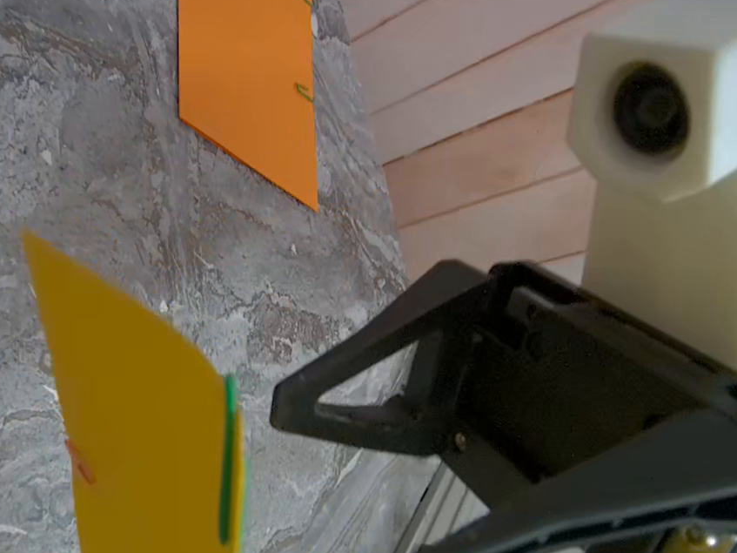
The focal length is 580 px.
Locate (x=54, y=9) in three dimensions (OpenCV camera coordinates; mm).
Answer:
(-144, -115, 263)

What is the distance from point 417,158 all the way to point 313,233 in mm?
233

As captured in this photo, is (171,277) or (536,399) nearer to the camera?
(536,399)

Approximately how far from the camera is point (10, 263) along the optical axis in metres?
0.21

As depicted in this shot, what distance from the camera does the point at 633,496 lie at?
0.14 m

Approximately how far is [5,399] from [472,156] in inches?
20.02

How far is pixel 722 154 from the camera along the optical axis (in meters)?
0.14

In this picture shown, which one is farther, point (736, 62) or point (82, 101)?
point (82, 101)

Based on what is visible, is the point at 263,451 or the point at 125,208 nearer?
the point at 125,208

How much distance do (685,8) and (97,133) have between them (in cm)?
22.5

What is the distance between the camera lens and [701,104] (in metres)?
0.14

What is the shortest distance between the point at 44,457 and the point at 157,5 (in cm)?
24.1

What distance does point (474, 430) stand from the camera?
20.7 cm

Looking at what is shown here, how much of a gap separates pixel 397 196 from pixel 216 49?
314 mm

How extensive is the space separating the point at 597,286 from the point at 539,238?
1.474 ft

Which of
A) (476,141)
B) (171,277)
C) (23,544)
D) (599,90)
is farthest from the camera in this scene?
(476,141)

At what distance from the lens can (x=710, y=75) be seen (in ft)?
0.44

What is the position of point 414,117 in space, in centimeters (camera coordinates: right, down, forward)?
(3.6, -14.0, 63.3)

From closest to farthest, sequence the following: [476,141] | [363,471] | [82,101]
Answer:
[82,101]
[363,471]
[476,141]

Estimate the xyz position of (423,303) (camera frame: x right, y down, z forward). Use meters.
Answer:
(0.015, 0.009, 0.191)

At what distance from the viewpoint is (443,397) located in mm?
204

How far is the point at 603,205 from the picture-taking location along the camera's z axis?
17.7 centimetres

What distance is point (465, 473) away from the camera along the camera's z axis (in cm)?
21.1
